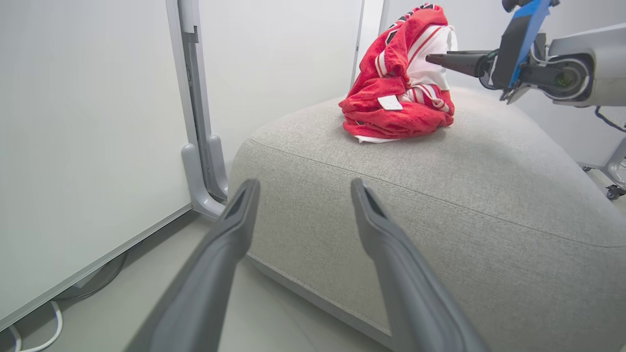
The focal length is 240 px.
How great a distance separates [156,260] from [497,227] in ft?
2.230

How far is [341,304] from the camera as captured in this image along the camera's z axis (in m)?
0.374

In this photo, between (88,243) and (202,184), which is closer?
(88,243)

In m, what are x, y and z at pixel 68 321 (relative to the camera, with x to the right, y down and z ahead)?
(-0.474, 0.297, 0.426)

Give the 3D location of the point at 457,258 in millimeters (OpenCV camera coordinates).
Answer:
(156, 99, 255)

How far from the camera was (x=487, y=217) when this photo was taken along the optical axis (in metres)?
0.249

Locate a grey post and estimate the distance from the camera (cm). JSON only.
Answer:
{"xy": [196, 112], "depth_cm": 60.4}

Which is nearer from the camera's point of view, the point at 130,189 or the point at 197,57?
the point at 130,189

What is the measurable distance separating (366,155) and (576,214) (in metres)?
0.231

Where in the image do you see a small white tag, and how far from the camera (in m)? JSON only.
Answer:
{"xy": [390, 103], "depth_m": 0.331}

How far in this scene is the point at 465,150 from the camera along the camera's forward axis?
1.066ft

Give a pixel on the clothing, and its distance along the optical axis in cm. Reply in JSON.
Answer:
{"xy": [371, 83], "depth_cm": 35.2}

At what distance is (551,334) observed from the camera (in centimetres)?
22.6

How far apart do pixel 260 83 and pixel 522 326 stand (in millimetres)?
794

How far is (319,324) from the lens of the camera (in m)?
0.464

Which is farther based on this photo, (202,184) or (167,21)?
(202,184)

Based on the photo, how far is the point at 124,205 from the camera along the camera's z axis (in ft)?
1.615

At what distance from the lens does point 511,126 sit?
16.65 inches

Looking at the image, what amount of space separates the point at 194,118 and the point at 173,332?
0.649 meters

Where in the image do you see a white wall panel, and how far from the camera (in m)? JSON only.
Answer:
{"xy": [88, 121], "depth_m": 0.397}

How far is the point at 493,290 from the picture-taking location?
24.3cm
